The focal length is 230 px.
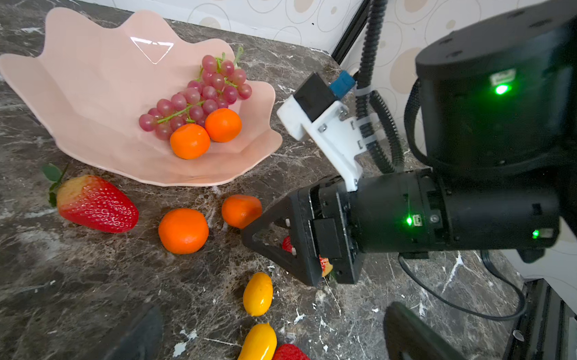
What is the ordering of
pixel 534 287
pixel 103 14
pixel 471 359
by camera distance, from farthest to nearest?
pixel 534 287 > pixel 103 14 > pixel 471 359

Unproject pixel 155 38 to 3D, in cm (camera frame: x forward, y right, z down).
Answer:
(29.3, -17.5, -17.4)

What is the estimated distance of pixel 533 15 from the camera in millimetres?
113

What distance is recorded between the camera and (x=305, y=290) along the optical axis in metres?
0.250

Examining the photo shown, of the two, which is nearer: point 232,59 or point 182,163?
point 182,163

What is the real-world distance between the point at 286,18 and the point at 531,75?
0.597 metres

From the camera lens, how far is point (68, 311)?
15.2cm

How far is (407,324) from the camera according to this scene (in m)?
0.082

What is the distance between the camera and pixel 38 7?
0.965 ft

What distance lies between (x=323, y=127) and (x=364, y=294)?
0.673 feet

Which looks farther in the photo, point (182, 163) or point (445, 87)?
point (182, 163)

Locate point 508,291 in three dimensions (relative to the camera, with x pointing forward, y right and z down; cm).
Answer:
(44.0, 39.2, 18.7)

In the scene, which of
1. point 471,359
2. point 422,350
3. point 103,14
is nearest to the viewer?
point 422,350

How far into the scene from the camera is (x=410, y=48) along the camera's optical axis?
635 millimetres

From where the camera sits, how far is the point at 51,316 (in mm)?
146

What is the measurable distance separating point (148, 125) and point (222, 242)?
5.86 inches

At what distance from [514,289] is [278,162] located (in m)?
0.475

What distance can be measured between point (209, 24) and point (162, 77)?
263mm

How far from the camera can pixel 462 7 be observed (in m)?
0.549

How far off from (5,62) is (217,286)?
236 mm

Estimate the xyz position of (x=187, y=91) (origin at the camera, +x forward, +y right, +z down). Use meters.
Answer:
(0.273, -0.124, -0.100)

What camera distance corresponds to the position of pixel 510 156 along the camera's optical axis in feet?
0.394
